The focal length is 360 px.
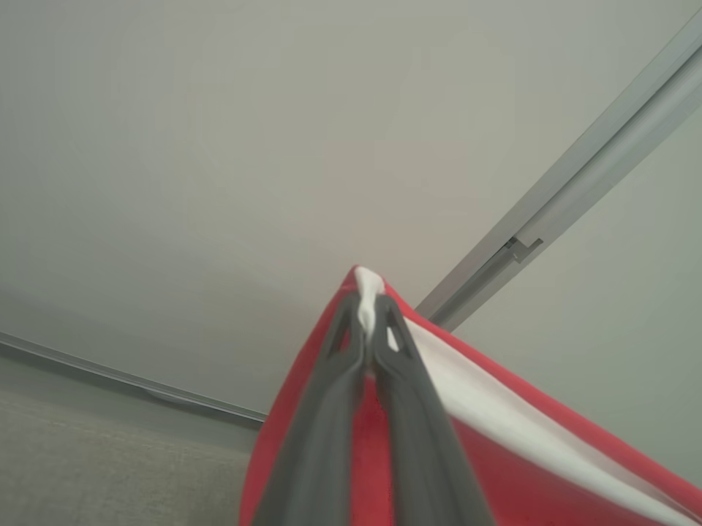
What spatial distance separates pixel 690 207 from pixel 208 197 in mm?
492

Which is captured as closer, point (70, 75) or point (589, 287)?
point (70, 75)

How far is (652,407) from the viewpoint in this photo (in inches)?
21.83

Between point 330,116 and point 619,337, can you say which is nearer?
point 330,116

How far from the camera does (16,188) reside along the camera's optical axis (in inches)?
11.85

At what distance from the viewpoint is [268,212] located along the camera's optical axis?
0.33 m

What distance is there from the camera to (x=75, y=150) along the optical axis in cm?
28.8

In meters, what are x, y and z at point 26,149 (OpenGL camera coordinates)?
(-0.250, 0.088, -0.285)

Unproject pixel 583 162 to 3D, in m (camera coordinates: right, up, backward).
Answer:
(0.223, 0.097, -0.329)

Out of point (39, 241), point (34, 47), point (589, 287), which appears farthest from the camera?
point (589, 287)

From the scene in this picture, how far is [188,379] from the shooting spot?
0.45 m

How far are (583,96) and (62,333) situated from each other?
55.7cm

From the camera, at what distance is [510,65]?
0.27 m

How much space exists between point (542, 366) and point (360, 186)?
379mm

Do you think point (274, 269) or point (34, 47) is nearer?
point (34, 47)

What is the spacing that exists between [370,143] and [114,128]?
196mm

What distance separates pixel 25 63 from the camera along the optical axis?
0.25 m

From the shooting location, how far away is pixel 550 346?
46.5cm

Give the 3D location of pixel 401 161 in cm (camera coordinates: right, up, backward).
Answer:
(4.4, 8.7, -31.2)

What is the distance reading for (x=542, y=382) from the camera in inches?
19.91

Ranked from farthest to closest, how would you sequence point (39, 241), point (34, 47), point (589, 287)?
point (589, 287)
point (39, 241)
point (34, 47)

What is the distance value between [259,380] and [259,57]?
35.7 cm

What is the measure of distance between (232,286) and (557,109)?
0.34 meters
